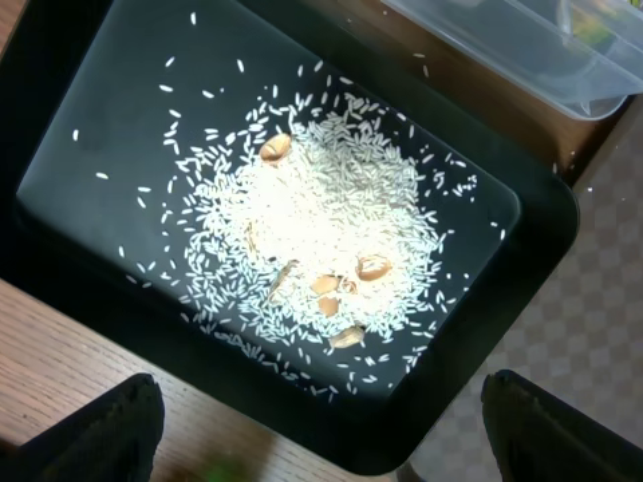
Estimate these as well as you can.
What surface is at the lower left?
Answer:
A light wood-grain surface.
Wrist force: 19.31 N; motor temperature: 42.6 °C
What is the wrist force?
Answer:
The wrist force is 19.31 N.
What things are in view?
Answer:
A black tray holding white rice-like grains and some brown shell-like pieces, a clear plastic container, and two dark gripper fingers.
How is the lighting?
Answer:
A bright glare washes out the middle of the picture, while the edges are dimmer.
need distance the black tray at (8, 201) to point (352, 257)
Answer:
The segment joining the black tray at (8, 201) and point (352, 257) has a length of 7.6 in.
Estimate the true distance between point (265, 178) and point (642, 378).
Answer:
The distance of point (265, 178) from point (642, 378) is about 10.3 in.
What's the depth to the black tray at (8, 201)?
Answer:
The black tray at (8, 201) has a depth from the camera of 9.3 in.
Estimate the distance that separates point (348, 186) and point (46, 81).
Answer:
The straight-line distance between point (348, 186) and point (46, 81) is 6.4 in.
